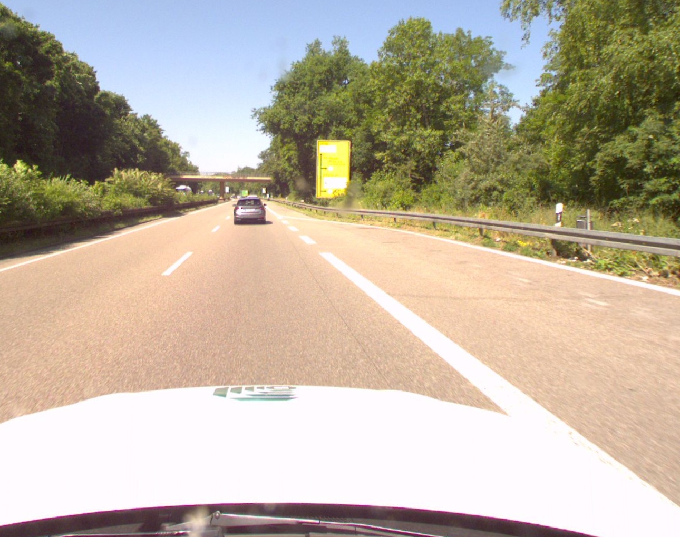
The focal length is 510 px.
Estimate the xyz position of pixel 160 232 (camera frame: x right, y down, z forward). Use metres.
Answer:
(-7.66, -1.45, 20.62)

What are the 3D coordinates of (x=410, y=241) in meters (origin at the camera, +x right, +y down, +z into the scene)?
(2.10, -0.92, 17.14)

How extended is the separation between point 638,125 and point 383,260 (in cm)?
783

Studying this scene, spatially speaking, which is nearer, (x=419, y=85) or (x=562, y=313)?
(x=562, y=313)

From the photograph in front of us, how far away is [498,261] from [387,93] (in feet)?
98.5

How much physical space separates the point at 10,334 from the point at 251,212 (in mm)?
20376

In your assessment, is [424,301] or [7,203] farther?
[7,203]

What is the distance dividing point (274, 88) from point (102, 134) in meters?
34.1

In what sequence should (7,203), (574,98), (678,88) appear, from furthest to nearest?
(574,98) → (678,88) → (7,203)

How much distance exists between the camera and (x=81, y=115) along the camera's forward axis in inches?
2461

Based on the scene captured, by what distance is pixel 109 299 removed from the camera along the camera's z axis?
7.28 meters

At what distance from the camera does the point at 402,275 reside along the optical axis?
33.2 feet

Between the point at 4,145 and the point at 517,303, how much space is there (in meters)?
55.4

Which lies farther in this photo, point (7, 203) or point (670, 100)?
point (670, 100)

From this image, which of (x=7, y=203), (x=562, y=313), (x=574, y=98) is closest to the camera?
(x=562, y=313)

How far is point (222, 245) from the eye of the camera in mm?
15286

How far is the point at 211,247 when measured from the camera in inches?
576

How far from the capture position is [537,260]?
41.7 ft

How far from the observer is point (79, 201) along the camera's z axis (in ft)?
55.6

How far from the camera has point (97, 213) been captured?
62.8 feet

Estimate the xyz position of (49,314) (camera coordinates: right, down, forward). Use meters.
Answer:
(-3.80, 0.62, 6.23)

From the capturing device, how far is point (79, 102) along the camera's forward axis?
181ft

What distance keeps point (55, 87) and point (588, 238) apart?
2170 inches
